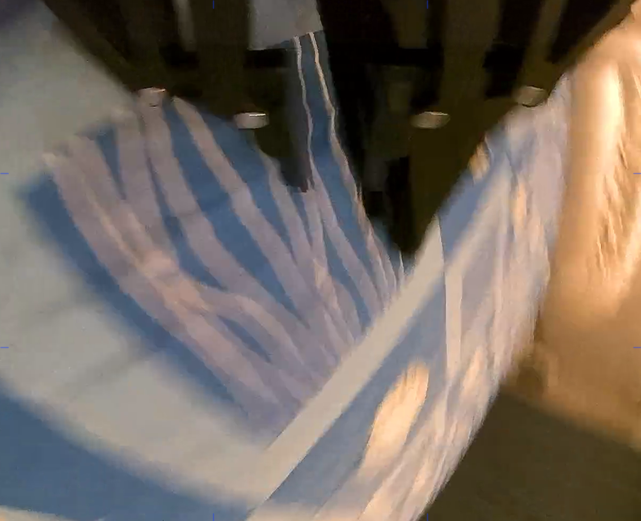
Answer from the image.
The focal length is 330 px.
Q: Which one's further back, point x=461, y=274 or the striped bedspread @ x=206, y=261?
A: point x=461, y=274
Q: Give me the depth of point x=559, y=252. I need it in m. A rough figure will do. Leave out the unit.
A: 1.48
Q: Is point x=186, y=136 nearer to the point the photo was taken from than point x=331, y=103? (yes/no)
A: yes
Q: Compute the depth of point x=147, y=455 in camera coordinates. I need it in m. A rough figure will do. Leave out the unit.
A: 0.10
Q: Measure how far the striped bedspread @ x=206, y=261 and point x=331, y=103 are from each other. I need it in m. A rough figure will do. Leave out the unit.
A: 0.08
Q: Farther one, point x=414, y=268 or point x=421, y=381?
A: point x=421, y=381
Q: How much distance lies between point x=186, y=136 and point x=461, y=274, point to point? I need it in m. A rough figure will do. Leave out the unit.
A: 0.28
